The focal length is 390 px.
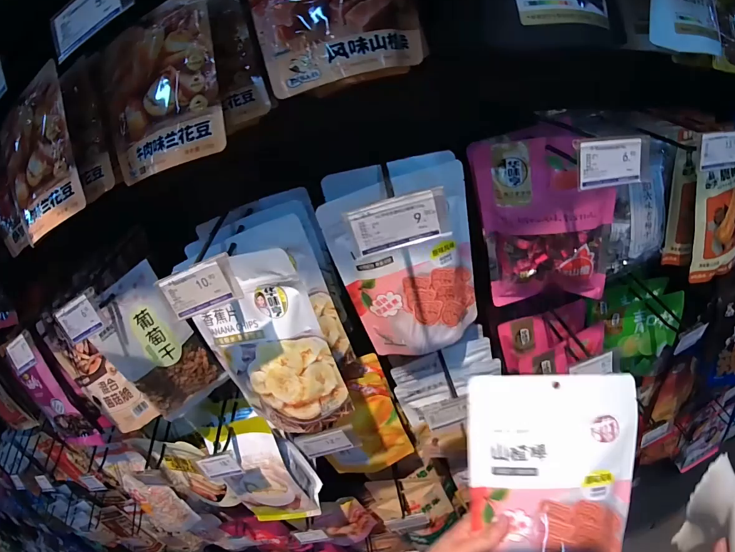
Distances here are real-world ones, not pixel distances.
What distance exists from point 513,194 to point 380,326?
0.768 feet

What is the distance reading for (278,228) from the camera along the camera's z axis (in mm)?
412

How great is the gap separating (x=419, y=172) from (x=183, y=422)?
0.646 m

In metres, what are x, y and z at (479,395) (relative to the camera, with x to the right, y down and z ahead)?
(0.103, 0.113, 0.339)

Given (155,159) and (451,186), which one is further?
(451,186)

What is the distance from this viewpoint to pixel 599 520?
0.257 metres

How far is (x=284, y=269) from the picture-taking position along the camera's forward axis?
0.359 meters

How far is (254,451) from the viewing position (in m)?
0.567

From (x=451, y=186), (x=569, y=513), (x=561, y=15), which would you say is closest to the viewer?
(x=561, y=15)

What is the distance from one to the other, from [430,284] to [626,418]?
0.269 meters

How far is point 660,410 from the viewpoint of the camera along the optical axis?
816 mm

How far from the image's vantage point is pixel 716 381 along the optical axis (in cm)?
54.9

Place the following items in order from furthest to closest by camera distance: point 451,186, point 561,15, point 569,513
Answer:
1. point 451,186
2. point 569,513
3. point 561,15

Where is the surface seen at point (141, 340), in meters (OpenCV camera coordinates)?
(-0.293, 0.072, 0.425)

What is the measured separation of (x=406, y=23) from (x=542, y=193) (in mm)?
246

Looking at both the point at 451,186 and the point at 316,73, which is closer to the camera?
the point at 316,73

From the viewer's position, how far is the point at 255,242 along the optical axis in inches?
16.30

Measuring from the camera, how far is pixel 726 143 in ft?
0.808

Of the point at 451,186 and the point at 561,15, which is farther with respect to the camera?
the point at 451,186

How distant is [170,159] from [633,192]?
0.532 metres

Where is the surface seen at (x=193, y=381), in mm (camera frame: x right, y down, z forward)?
(-246, 135, 479)

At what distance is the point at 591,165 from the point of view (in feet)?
0.871

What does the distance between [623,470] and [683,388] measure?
842 mm
